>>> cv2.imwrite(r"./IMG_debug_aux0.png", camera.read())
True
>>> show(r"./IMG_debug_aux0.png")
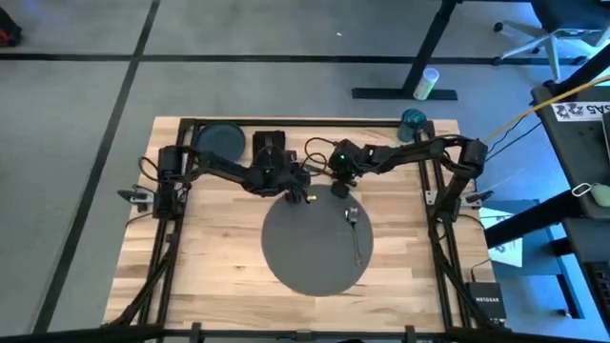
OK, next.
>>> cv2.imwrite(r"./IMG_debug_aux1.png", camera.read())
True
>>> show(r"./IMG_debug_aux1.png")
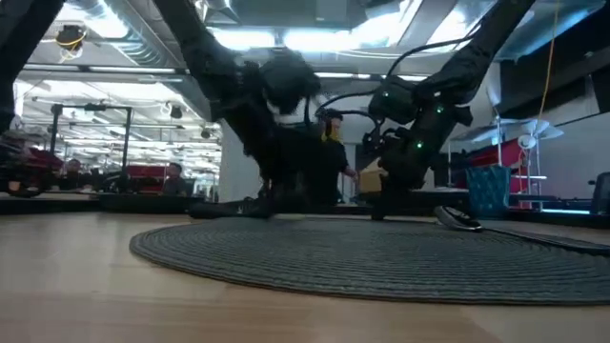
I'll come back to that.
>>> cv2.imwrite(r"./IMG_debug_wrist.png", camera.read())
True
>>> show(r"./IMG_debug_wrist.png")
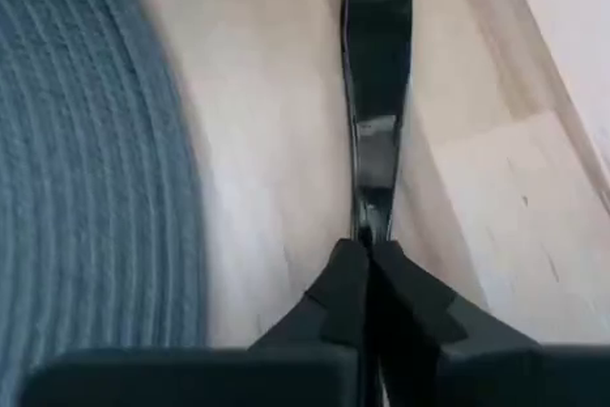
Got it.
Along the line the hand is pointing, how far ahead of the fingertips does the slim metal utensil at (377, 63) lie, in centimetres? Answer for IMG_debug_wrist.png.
2.2 cm
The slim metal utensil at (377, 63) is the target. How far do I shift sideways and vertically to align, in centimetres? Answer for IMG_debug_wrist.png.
right: 0.3 cm / up: 4.9 cm
